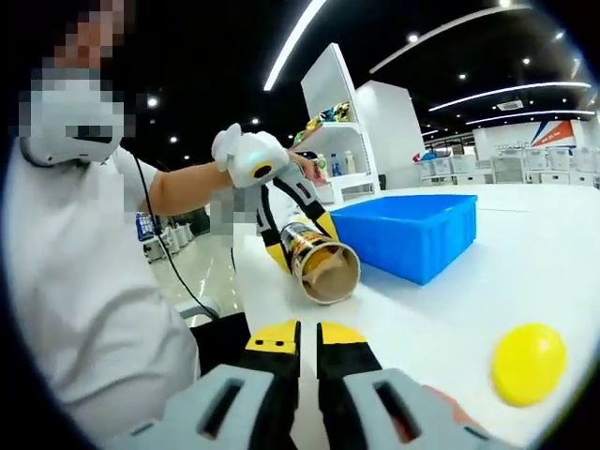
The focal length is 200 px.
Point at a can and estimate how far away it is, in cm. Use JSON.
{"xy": [323, 264], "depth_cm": 21.8}
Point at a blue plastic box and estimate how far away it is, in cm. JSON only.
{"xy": [409, 236], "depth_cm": 18.5}
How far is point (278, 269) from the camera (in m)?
0.345
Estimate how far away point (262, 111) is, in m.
3.567
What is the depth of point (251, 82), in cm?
244.5
